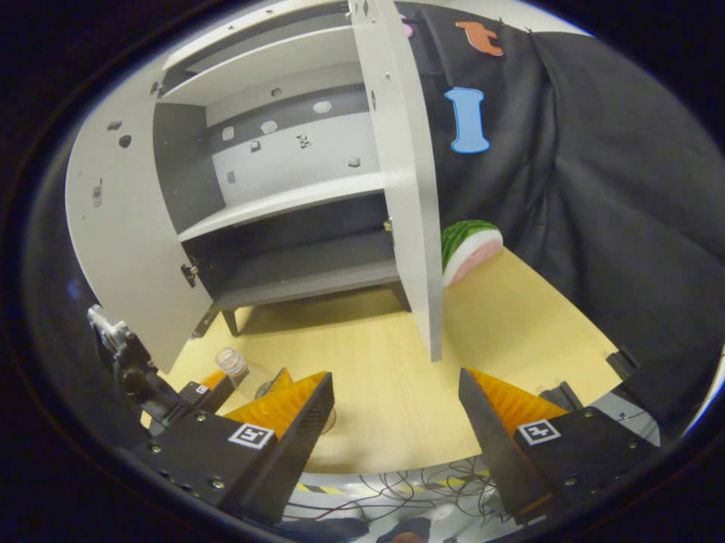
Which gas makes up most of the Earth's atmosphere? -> Nitrogen
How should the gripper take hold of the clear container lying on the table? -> Close the fingers gently around its body so it doesn't roll away or get crushed.
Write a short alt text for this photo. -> A fisheye view of a robot's grippers in front of an open cabinet on a wooden table.
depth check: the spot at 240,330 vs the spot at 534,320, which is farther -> the spot at 240,330
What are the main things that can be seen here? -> Open cabinet, table, grippers, clear container, watermelon-slice item, black curtain, colorful letters, cables
